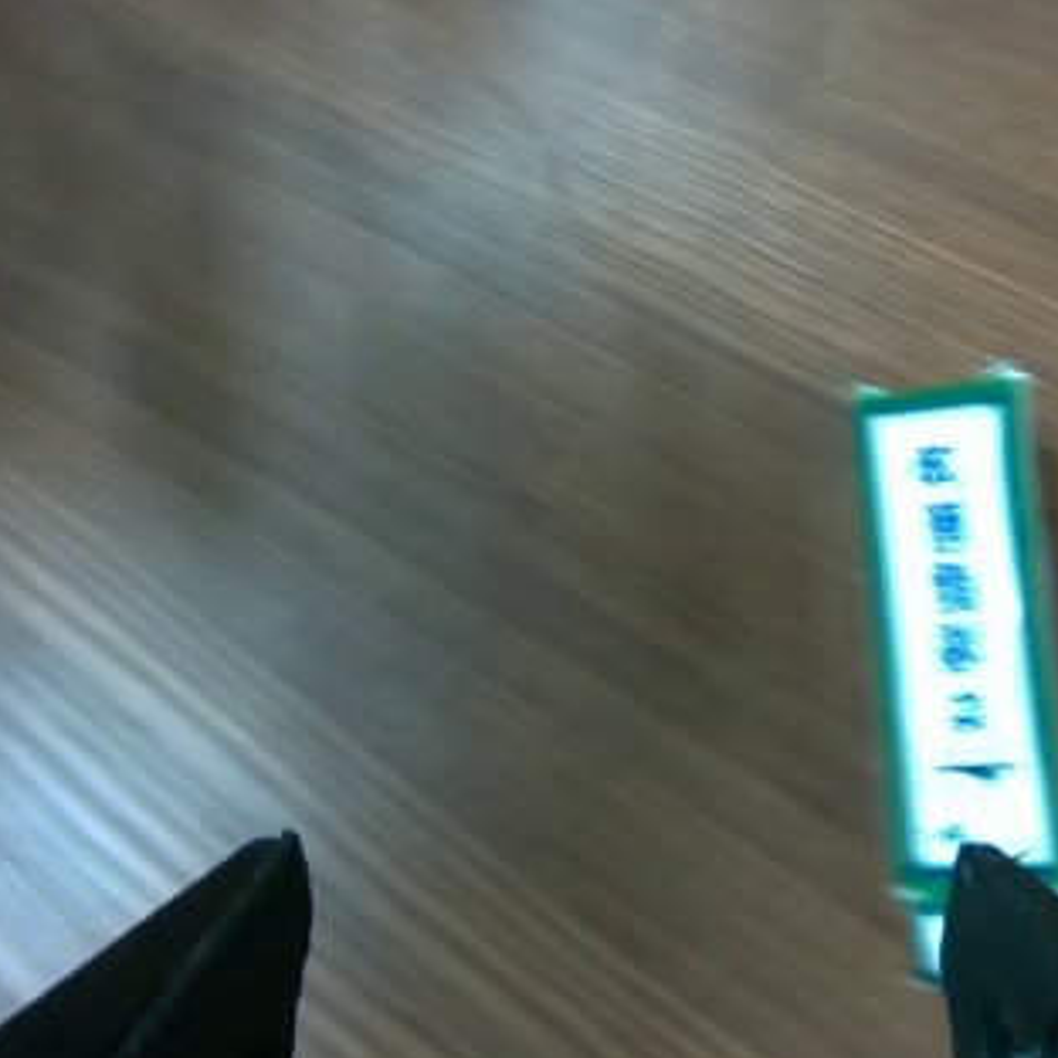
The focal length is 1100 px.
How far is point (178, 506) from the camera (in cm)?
27.5
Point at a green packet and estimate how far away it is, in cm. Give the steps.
Pixel: (978, 744)
Opposite edges: (879, 665), (1055, 646)
Size in pixels = √((1055 - 879)² + (665 - 646)²) = 177 px
Actual size ≈ 3.1 cm
Depth = focal length · actual size / size in pixels = 1100 · 3.1 / 177 = 19.3 cm
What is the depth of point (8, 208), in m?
0.303
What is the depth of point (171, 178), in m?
0.292
